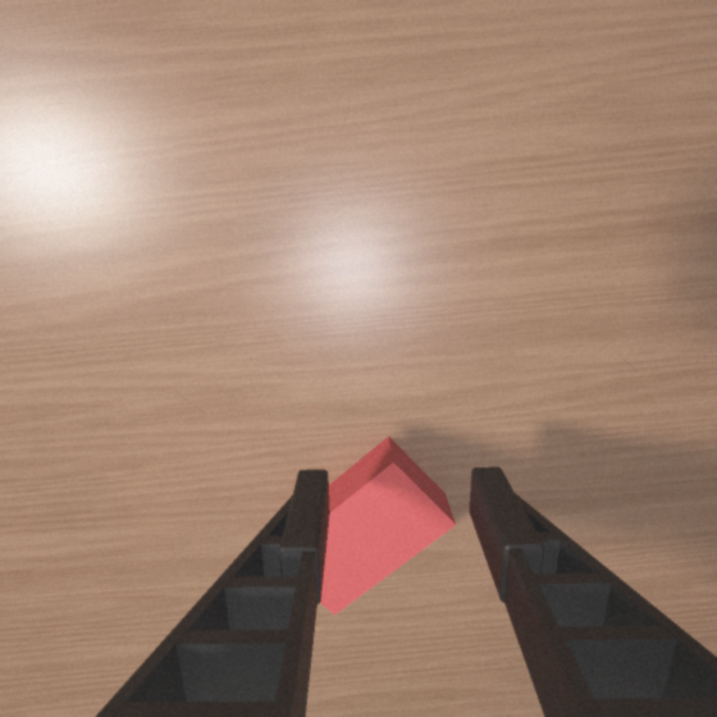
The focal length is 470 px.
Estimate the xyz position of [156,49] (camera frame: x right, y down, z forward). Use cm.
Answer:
(-6.3, -9.6, 14.6)

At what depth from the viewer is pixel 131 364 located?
0.177m

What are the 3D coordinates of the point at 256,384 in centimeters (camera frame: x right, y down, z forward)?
(-3.9, 1.0, 18.0)

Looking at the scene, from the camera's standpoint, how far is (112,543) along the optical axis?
0.201 meters

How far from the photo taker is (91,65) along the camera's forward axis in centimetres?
14.7

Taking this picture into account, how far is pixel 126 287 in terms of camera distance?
16.8 centimetres

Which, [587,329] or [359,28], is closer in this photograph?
[359,28]

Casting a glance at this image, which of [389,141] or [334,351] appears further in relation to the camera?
[334,351]

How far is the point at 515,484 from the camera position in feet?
0.643

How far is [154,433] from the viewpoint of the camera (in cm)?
18.6

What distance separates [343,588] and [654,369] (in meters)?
0.147

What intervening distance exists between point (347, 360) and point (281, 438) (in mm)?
42

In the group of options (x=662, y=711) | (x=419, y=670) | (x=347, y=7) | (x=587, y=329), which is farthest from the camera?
(x=419, y=670)

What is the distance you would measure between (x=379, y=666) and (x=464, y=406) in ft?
0.452

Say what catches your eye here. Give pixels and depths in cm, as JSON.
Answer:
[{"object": "block", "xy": [379, 521], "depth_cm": 17.6}]

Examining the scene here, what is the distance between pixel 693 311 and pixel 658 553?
0.109 m

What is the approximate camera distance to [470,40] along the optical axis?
14.7 centimetres

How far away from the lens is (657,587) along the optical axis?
0.701 feet
